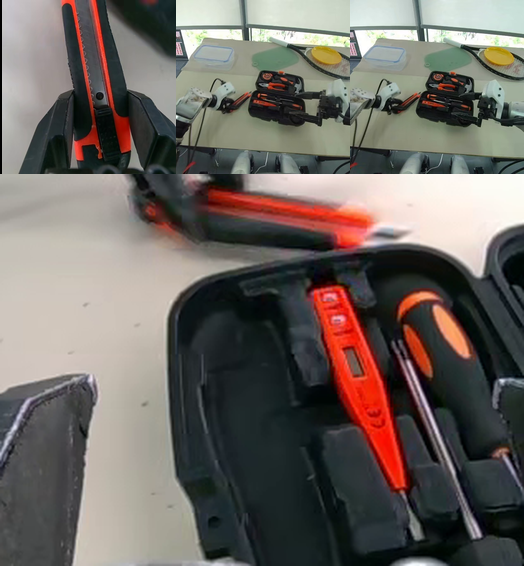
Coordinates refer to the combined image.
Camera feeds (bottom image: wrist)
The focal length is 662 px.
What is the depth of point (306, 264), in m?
0.303
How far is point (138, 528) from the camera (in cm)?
24.9
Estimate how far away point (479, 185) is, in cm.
39.2
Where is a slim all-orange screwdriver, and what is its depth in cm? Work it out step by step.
Position in the image: (350, 373)
Edges: (340, 395), (384, 383)
Size in the image = sqrt((384 - 340)^2 + (395 - 383)^2) = 46 px
True size ≈ 1.9 cm
Distance = focal length * true size / size in the image = 662 * 1.9 / 46 = 27.3 cm
